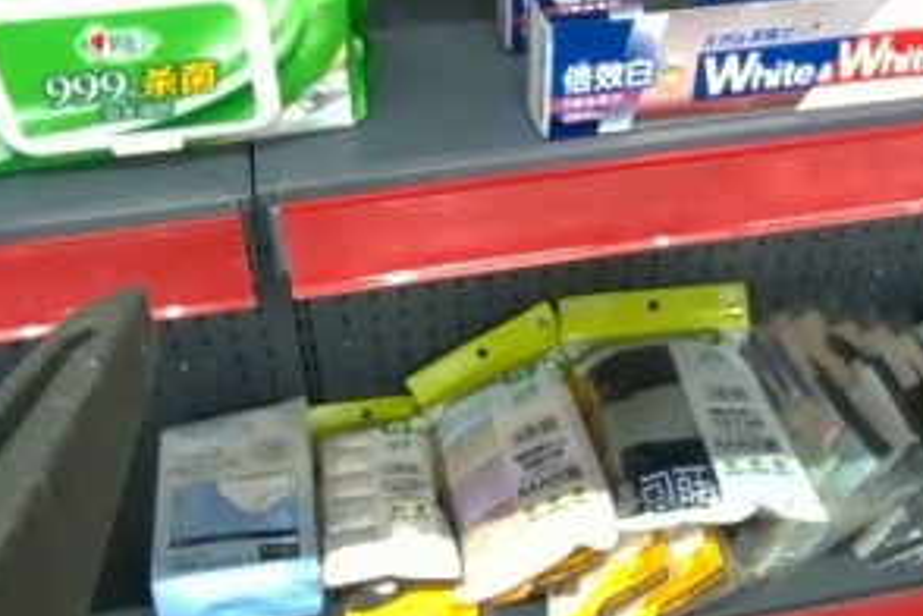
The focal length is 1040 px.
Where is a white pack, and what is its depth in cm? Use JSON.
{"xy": [387, 535], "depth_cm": 72.5}
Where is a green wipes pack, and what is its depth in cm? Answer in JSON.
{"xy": [124, 11], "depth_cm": 38.5}
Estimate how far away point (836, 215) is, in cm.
44.5
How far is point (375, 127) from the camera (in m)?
0.45
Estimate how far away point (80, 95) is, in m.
0.41
